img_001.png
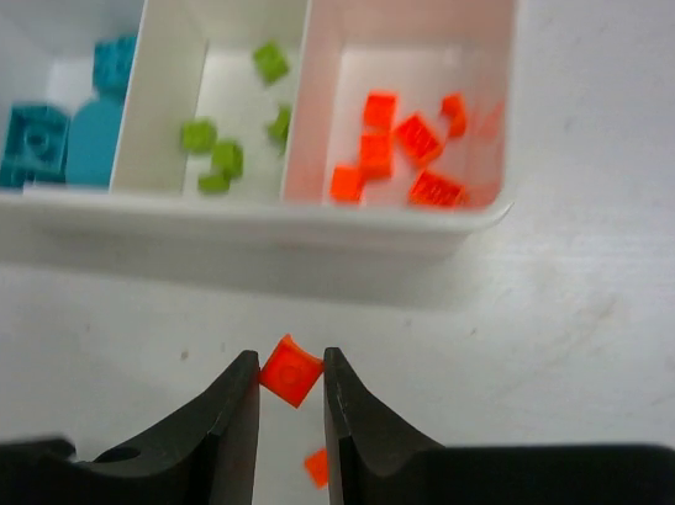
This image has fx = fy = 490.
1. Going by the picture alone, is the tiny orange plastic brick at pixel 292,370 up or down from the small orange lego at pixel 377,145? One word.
Down.
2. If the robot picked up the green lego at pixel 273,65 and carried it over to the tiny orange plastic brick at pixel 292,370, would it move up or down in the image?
Down.
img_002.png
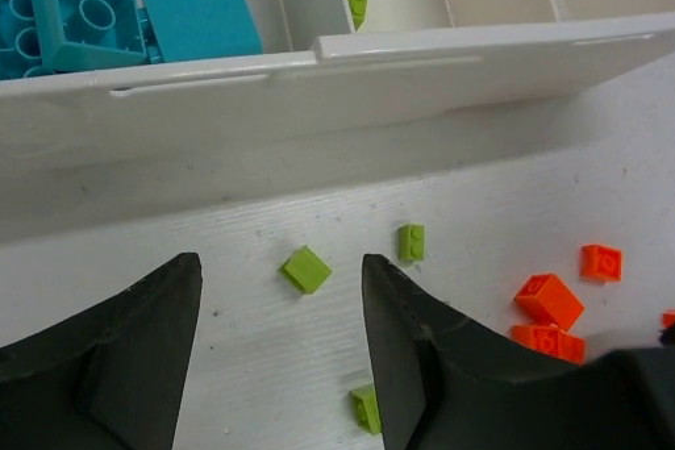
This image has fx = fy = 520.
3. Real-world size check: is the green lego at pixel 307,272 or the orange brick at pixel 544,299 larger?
The orange brick.
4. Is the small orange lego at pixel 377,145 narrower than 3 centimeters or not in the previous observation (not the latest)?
Yes.
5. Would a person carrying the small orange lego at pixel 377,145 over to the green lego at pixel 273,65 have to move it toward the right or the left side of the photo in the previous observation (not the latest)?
Left.
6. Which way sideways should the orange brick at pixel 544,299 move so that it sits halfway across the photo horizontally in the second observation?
Left.
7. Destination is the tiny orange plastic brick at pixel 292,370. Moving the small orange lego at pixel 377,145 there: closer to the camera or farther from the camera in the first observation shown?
Closer.
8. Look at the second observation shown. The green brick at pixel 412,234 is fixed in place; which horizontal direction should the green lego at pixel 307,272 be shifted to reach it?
Right.
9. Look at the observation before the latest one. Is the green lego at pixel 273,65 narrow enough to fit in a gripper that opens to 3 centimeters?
Yes.
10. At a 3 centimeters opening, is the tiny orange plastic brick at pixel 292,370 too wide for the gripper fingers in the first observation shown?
No.
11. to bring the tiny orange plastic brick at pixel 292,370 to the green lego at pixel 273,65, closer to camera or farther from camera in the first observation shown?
Farther.
